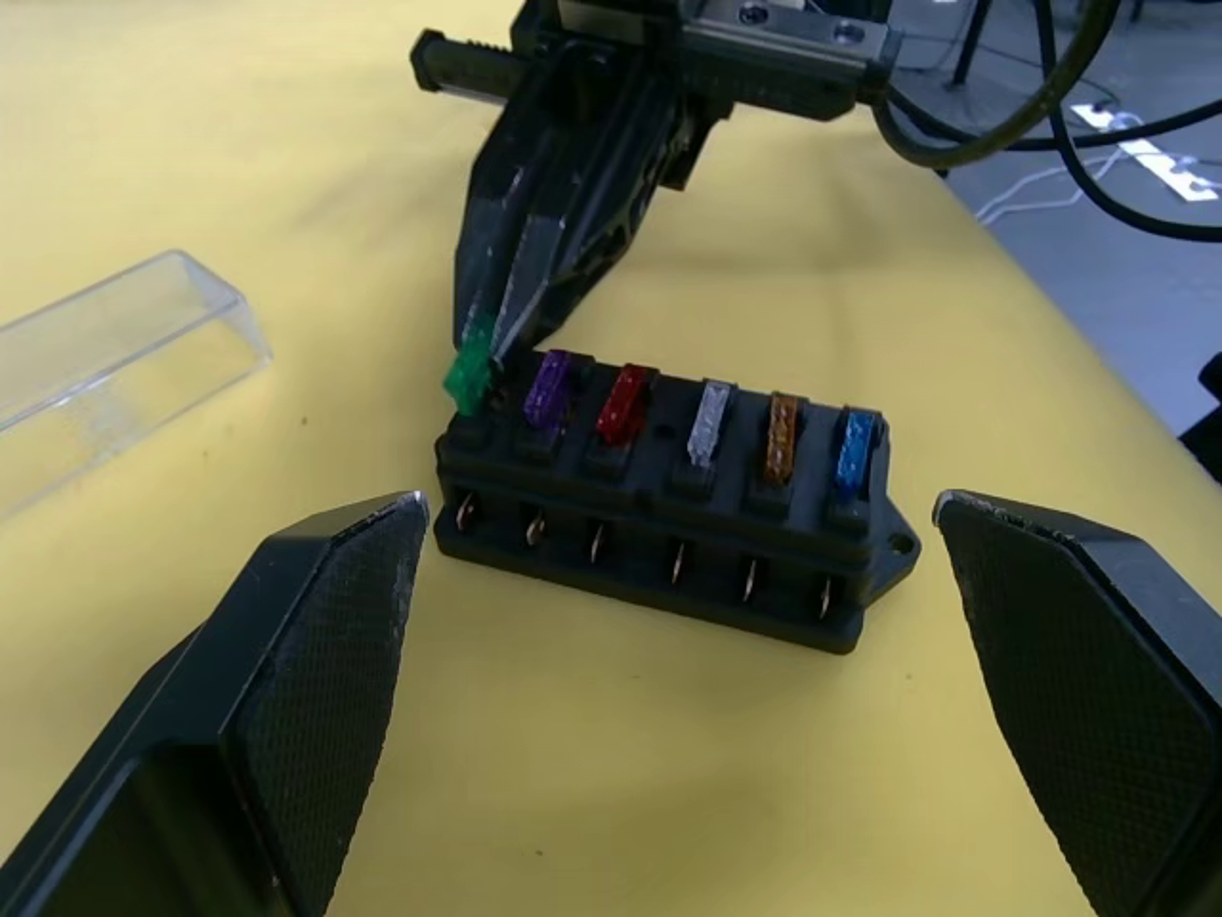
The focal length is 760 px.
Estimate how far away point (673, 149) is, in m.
0.17
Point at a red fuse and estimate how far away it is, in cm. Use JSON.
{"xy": [621, 419], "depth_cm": 14.8}
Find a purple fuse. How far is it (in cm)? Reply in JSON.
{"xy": [545, 409], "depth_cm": 14.8}
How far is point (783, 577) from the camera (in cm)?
14.7
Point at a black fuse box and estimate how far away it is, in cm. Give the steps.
Location: (631, 524)
Edges: (447, 431), (919, 549)
Apparent size = sqrt((919 - 447)**2 + (549 - 431)**2) = 487 px
Real size ~ 10.1 cm
Distance = focal length * real size / apparent size = 760 * 10.1 / 487 = 15.8 cm
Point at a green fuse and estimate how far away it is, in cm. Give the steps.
Location: (468, 381)
Edges: (456, 405), (494, 327)
Apparent size = sqrt((494 - 456)**2 + (405 - 327)**2) = 87 px
Real size ~ 1.7 cm
Distance = focal length * real size / apparent size = 760 * 1.7 / 87 = 14.9 cm
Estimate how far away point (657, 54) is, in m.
0.16
